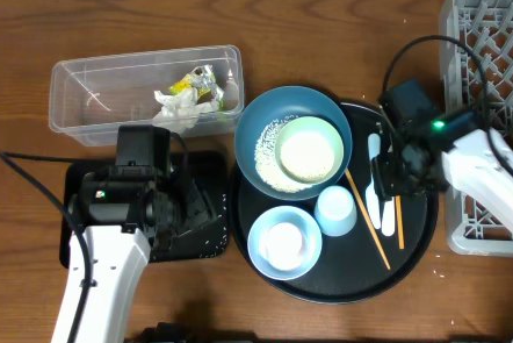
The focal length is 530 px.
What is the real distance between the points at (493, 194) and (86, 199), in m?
0.40
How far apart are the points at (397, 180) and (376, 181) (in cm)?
3.2
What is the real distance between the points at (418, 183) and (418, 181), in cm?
0.5
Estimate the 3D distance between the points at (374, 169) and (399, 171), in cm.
4.7
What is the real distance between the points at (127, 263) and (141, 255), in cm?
2.5
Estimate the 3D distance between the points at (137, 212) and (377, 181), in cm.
36.7
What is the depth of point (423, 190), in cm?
75.6
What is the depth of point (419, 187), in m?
0.74
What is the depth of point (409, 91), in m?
0.66
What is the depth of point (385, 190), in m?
0.75
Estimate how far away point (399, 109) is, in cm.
67.6
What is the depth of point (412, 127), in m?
0.65
